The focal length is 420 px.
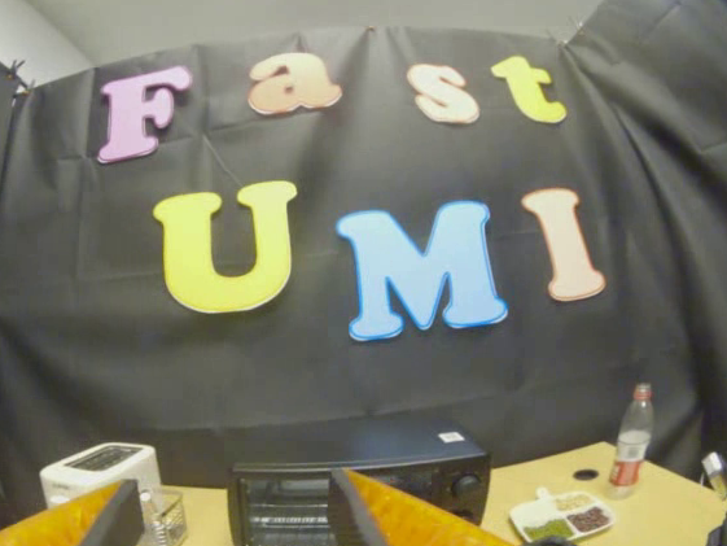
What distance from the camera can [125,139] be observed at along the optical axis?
1.003 meters

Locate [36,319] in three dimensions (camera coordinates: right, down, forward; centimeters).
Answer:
(-80.7, 13.1, 79.6)

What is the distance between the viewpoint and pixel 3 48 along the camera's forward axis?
1.266 meters

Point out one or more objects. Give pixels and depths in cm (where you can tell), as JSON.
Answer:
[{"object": "plastic bottle", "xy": [633, 441]}, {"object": "white toaster", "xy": [100, 471], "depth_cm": 48.3}, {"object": "black electric oven", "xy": [415, 446], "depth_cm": 56.1}, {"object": "small clear container", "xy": [163, 522]}]

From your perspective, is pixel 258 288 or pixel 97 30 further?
pixel 97 30

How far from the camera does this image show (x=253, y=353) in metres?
0.880

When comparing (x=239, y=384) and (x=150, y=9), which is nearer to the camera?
(x=239, y=384)

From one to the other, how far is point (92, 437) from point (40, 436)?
160 millimetres

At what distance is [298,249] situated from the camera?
95.0 centimetres

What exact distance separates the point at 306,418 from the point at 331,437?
0.247 metres

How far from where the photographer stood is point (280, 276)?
920mm

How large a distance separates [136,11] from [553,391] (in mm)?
3103

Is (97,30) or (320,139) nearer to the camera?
(320,139)

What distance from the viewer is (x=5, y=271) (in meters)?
0.800

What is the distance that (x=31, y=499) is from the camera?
27.15 inches

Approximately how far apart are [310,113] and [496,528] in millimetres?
1161

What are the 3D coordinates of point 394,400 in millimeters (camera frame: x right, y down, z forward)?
(82, 314, 889)

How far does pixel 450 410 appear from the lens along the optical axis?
890mm
